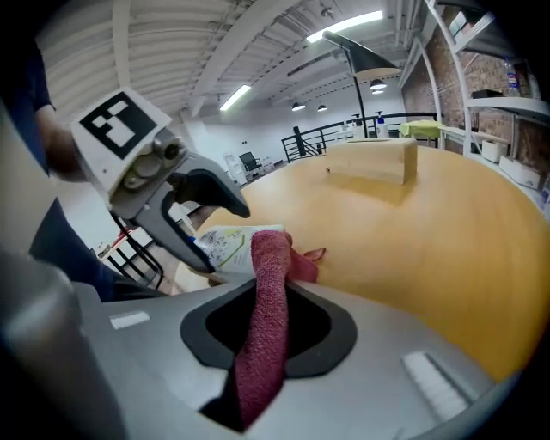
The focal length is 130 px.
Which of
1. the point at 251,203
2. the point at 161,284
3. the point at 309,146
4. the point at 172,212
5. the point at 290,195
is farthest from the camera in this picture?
the point at 309,146

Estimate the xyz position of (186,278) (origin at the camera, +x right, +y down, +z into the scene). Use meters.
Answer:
(-0.165, 0.120, 0.208)

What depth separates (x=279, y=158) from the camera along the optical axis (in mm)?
5158

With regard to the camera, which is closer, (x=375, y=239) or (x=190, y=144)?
(x=375, y=239)

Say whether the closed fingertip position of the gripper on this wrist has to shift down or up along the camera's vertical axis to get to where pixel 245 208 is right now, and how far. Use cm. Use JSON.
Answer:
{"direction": "up", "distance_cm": 6.2}

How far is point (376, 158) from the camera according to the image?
235 mm

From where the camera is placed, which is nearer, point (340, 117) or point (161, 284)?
point (161, 284)

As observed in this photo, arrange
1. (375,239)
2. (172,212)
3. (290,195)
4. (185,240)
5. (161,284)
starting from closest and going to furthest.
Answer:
(185,240) < (375,239) < (290,195) < (161,284) < (172,212)

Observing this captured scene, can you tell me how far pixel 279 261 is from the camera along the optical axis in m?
0.10

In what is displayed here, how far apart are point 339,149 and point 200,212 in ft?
12.16

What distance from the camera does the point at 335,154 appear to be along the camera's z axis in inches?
13.52

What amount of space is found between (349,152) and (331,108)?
5.96m

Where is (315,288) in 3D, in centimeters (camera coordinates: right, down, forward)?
(3.1, 5.2, 8.3)

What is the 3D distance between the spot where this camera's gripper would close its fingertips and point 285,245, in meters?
0.03

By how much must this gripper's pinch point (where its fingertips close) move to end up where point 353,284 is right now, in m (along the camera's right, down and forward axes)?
(0.089, 0.017, 0.005)

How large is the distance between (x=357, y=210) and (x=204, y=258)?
23.3 centimetres

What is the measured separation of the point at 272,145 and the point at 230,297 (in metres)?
5.53

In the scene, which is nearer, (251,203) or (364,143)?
(364,143)

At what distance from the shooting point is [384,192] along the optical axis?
0.21m

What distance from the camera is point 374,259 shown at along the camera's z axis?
0.399 ft

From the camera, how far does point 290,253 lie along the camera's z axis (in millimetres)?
110

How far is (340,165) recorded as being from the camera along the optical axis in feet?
1.13

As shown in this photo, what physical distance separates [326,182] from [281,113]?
6088 mm

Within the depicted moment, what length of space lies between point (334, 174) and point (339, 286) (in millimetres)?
354

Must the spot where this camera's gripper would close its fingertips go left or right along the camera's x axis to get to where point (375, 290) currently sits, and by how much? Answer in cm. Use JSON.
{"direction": "right", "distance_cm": 10.6}

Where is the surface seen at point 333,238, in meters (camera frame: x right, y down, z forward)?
(0.086, 0.033, 0.174)

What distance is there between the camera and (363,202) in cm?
21.2
